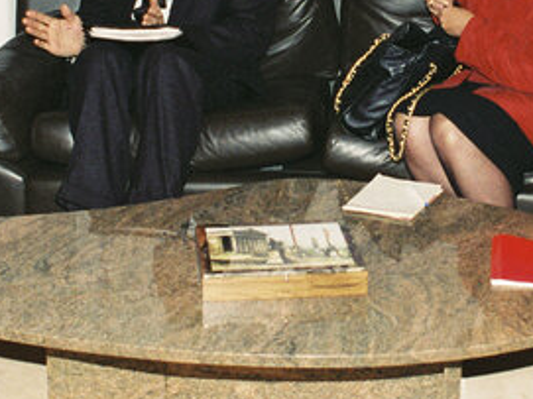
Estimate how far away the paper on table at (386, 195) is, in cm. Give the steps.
Endpoints: (343, 209), (442, 191)
Actual size ≈ 21.3 cm
Size in the image = sqrt((442 - 343)^2 + (209 - 191)^2) = 101 px
Focal length ≈ 1180 px
Depth = focal length * actual size / size in the image = 1180 * 21.3 / 101 = 248.9 cm
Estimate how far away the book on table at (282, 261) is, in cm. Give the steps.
Endpoints: (199, 273), (365, 266)
Actual size ≈ 28.9 cm
Size in the image = sqrt((365 - 199)^2 + (273 - 266)^2) = 166 px
Depth = focal length * actual size / size in the image = 1180 * 28.9 / 166 = 205.4 cm
